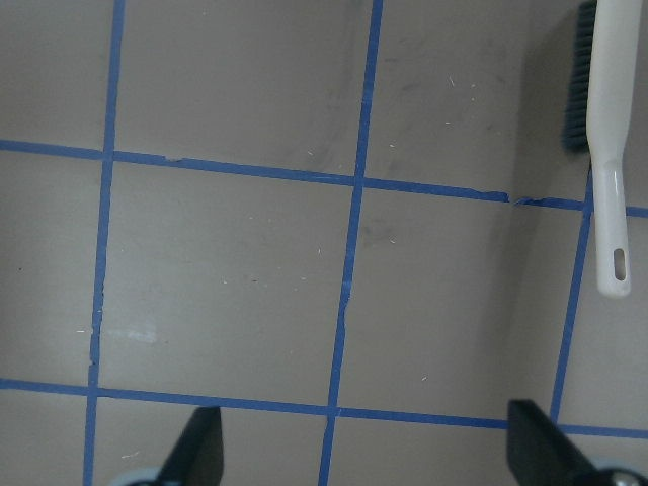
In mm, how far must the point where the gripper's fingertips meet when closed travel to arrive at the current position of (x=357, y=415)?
357

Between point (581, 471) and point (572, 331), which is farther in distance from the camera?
point (572, 331)

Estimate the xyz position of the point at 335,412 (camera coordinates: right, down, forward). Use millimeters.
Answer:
(11, 177, 494)

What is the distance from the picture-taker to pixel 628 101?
1.366ft

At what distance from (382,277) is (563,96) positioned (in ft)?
0.83

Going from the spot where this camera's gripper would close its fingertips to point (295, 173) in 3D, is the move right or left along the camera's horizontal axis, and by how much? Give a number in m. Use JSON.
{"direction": "left", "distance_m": 0.042}

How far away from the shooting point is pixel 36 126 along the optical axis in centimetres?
44.8

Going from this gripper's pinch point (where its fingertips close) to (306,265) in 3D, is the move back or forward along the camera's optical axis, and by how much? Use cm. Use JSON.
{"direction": "forward", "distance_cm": 31.4}

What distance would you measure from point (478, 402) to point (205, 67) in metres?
0.44

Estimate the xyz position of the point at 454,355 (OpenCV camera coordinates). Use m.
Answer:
(0.135, 0.117, 0.493)

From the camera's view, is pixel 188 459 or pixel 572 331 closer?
pixel 188 459

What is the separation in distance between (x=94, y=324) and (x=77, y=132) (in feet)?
0.62

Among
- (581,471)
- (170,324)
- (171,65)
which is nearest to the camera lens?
(581,471)

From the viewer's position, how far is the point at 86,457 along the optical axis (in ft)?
1.60

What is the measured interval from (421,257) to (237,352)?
0.21 metres

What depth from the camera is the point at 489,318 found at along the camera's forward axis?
490mm

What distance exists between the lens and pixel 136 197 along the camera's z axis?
1.507 ft

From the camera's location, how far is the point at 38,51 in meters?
0.44

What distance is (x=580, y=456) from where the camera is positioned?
0.11 metres

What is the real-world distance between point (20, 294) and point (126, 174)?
0.16 meters

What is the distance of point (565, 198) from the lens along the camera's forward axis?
47.8cm

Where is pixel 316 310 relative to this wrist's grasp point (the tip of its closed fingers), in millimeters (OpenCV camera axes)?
(-21, 9, 320)

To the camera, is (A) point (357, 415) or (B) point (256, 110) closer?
(B) point (256, 110)

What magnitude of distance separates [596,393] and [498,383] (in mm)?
110

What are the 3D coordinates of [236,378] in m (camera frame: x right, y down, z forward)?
(-0.092, 0.138, 0.485)

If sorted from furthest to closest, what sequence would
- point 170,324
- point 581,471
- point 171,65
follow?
point 170,324 → point 171,65 → point 581,471

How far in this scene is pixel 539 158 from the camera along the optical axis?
0.47 metres
